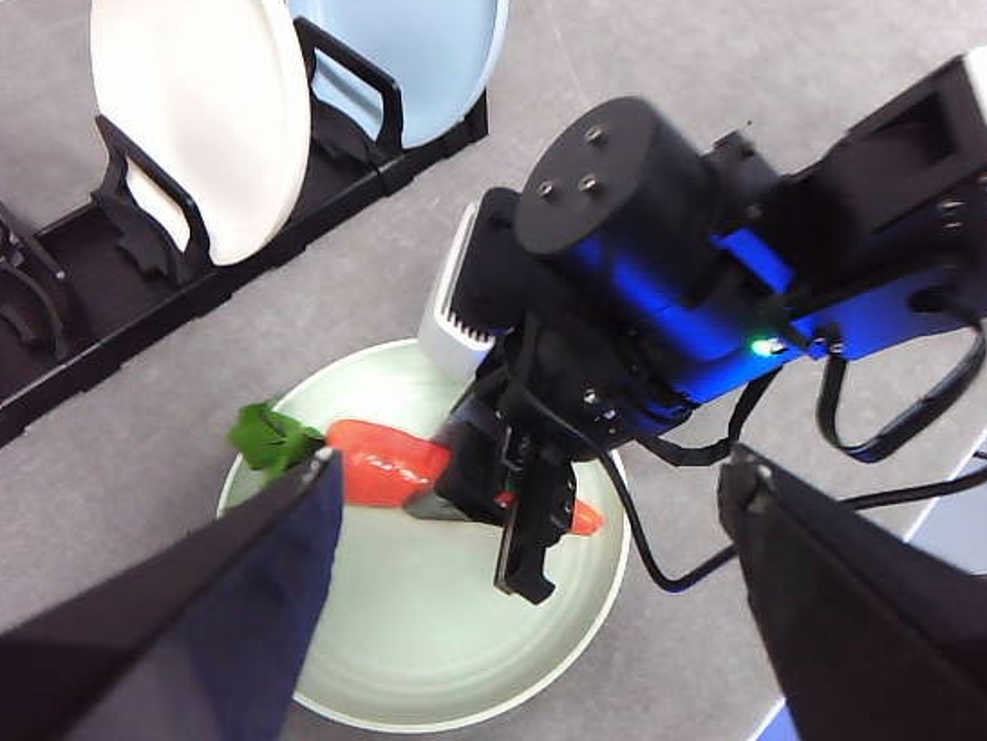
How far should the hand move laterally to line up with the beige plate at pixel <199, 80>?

198mm left.

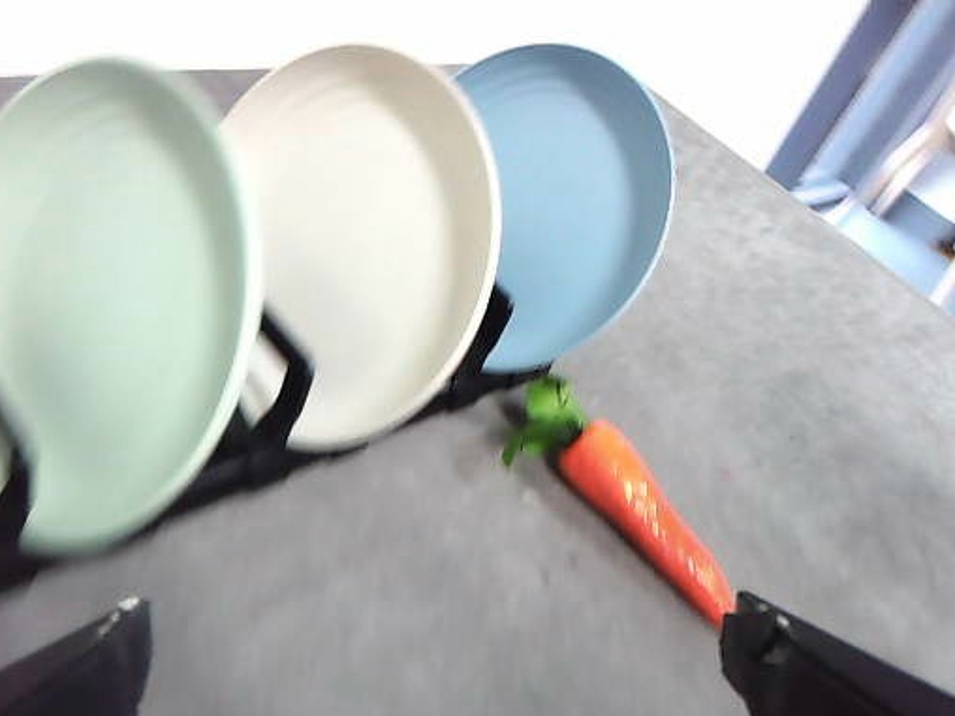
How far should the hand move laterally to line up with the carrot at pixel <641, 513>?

114mm right.

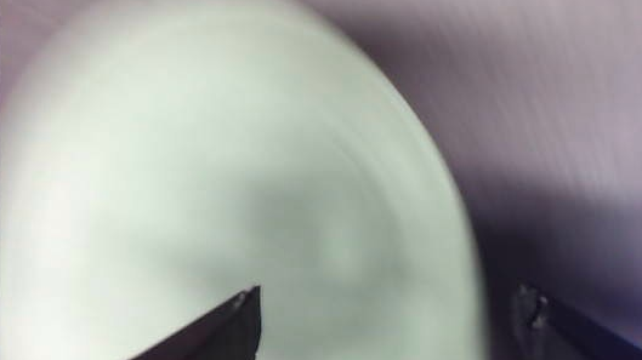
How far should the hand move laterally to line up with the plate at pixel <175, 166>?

80mm left.

